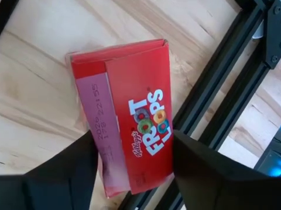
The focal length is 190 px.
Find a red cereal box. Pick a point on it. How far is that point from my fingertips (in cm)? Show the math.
Where the fingertips would meet: at (133, 138), depth ≈ 10.9 cm
Red cereal box: at (127, 113), depth ≈ 8.1 cm
Ahead = object depth − fingertip depth = 8.1 − 10.9 = -2.8 cm
Right of the fingertips ≈ -0.5 cm
Down from the fingertips ≈ -1.5 cm
Distance = √(ahead² + right² + down²) = √((-2.8)² + (-0.5)² + (-1.5)²) = 3.2 cm
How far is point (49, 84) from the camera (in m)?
0.185
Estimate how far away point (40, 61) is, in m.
0.177
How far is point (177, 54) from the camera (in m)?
0.221
